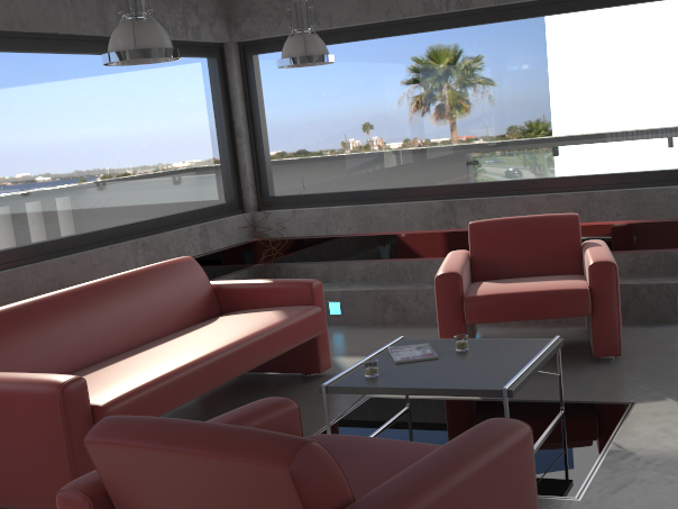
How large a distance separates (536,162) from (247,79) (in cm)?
273

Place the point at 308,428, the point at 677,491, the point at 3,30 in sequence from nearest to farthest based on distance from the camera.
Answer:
the point at 677,491 → the point at 308,428 → the point at 3,30

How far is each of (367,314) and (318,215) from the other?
1058mm

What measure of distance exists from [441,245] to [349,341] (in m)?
1.21

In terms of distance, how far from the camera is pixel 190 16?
836 cm

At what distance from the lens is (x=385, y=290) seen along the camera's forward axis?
8197 mm

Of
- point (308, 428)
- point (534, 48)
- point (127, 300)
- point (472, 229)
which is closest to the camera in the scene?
point (308, 428)

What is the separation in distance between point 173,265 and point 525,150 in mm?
3093

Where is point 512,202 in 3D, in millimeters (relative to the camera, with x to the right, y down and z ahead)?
(1401, -416, 8009)

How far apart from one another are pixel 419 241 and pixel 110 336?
3266 millimetres

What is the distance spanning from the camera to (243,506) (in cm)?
270

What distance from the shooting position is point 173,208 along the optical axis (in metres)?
8.28

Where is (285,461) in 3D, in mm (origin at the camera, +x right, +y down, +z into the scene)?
(-136, 528, 2530)

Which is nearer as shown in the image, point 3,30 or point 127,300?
point 127,300

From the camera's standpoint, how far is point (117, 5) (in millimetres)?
7533

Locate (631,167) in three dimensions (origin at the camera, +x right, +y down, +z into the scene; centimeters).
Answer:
(229, -68, 773)

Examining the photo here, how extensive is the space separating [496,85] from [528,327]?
6.57 feet

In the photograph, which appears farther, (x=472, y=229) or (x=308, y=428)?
(x=472, y=229)

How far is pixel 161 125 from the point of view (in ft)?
26.9

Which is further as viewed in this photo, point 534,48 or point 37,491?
point 534,48

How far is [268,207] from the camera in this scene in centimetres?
913

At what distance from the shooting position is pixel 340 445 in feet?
11.9

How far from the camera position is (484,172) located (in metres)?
8.27
